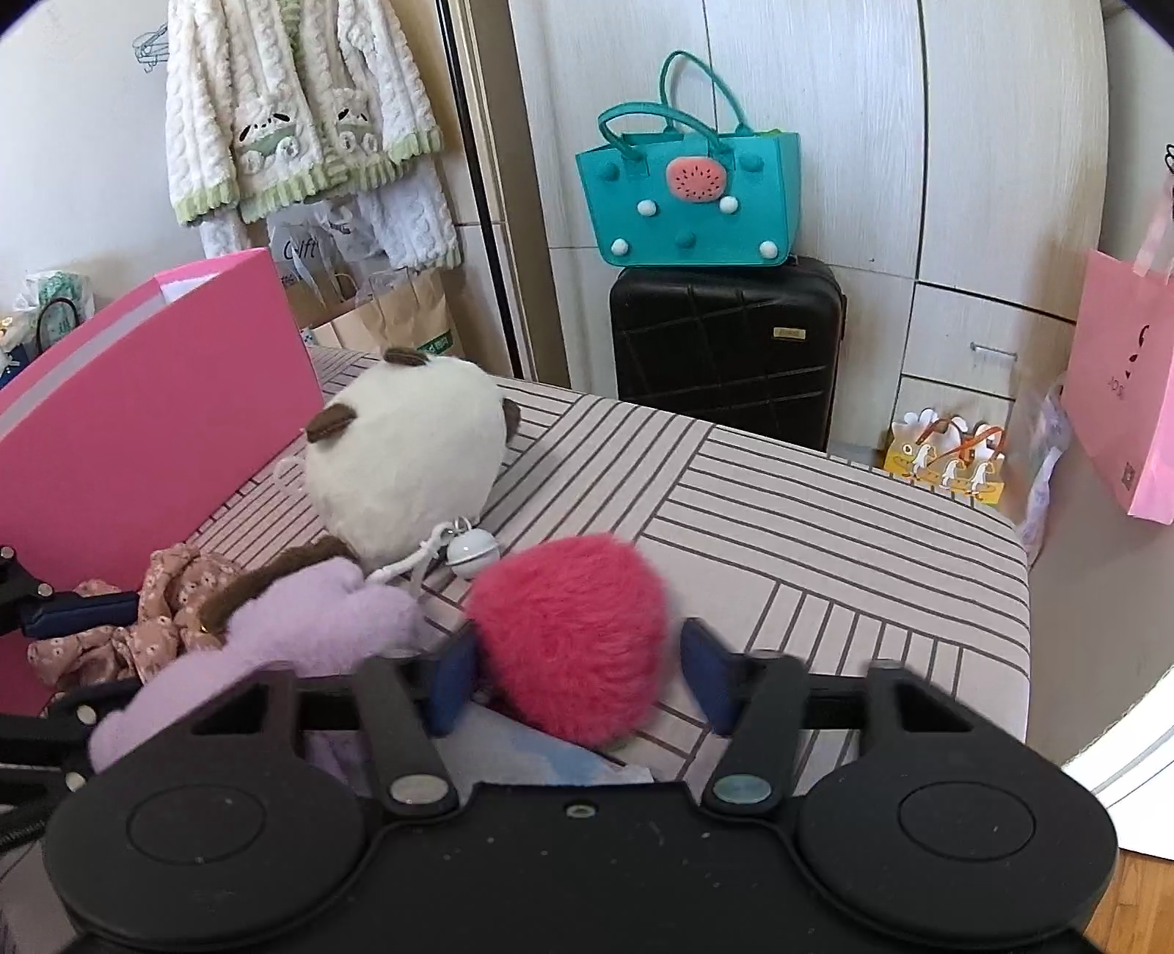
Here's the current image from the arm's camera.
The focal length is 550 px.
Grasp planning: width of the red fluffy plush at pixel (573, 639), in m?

I'd put it at 0.05m.

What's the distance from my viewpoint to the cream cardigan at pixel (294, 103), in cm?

Close to 67cm.

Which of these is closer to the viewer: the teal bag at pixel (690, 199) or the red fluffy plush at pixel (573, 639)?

The red fluffy plush, it seems.

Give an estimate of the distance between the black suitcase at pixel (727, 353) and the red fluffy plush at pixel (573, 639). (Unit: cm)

It comes to 69cm.

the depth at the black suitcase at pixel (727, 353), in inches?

Somewhere near 29in.

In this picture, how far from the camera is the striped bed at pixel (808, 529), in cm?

19cm from the camera.

